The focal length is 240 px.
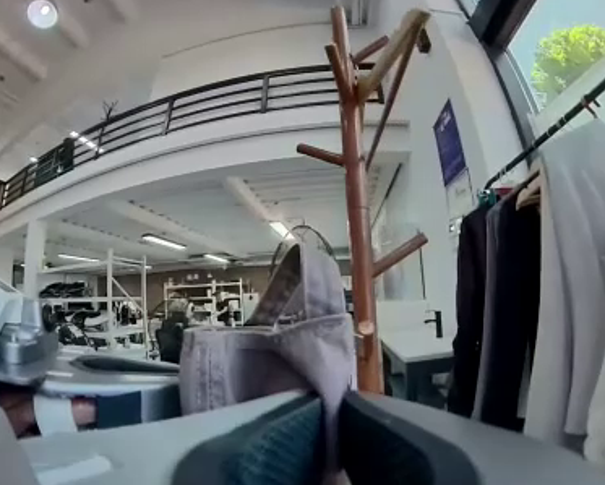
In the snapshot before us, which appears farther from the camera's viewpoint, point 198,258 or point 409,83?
point 198,258

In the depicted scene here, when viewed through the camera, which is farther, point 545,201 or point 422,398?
point 422,398

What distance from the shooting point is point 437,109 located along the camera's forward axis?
1.35 m

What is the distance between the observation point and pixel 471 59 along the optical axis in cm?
103.3

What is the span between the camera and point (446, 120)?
1229mm

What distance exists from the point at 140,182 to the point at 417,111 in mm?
2777

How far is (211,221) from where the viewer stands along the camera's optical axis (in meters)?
4.17

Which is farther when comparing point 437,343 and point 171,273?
point 171,273

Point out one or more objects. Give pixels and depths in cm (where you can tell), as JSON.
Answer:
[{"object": "cap", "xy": [276, 344]}, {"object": "rack", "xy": [357, 205], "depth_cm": 33.3}]

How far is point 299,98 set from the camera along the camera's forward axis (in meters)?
2.56

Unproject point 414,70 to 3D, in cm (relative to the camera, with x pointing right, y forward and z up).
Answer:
(84.0, 165.0, 140.0)

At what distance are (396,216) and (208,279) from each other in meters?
3.28

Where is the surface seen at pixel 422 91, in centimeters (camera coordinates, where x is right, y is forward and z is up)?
(84.4, 155.5, 114.0)

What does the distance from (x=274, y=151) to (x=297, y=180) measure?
0.99m

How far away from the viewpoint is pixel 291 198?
3.69 m

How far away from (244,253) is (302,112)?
8.501ft

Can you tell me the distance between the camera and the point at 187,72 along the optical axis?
306.9cm

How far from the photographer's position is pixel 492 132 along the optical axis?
3.035ft
